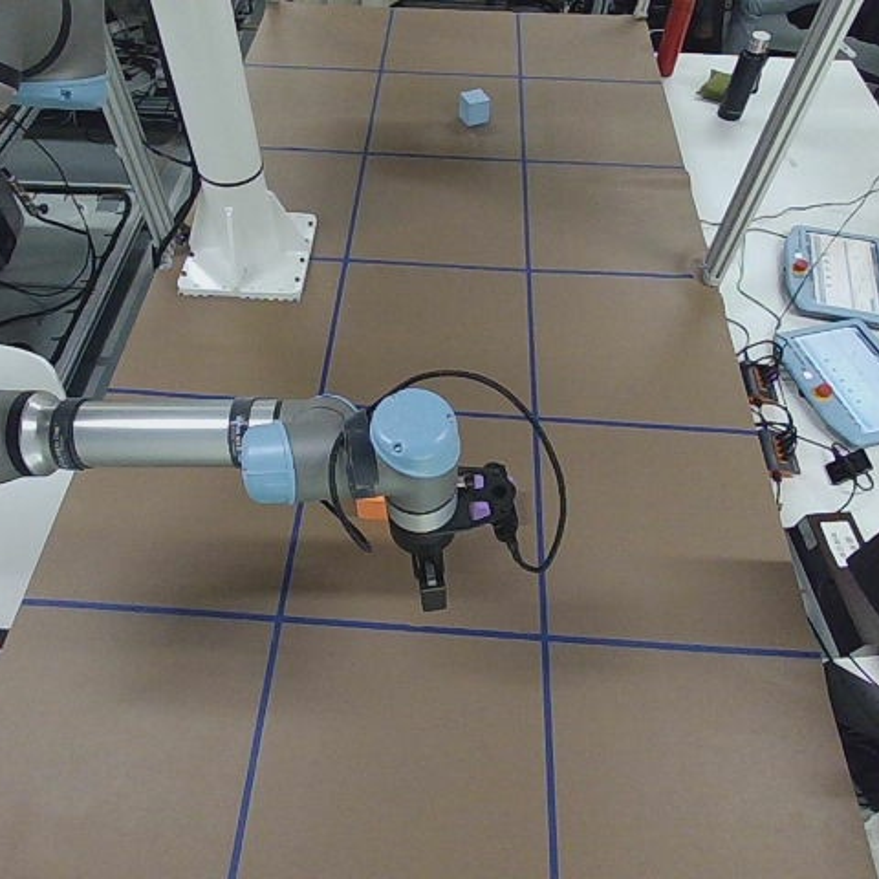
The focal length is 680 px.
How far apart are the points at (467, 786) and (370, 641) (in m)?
0.233
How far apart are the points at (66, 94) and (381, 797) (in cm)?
88.8
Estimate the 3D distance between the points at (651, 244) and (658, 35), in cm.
97.7
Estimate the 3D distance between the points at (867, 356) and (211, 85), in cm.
138.7
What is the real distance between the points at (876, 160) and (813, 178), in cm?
21.4
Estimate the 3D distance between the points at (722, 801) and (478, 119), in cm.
157.6
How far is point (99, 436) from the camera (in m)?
0.713
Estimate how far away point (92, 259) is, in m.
2.448
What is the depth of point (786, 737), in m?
0.926
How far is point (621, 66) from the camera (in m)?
1.957
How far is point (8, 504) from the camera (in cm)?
158.7
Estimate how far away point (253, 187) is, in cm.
129.7
